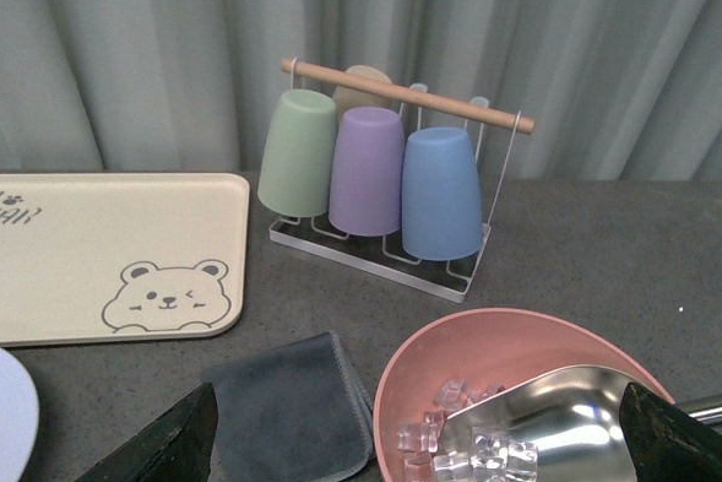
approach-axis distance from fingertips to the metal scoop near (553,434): 15.3 cm
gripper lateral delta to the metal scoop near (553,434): 11.3 cm to the right
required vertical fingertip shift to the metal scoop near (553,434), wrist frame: 17.6 cm down
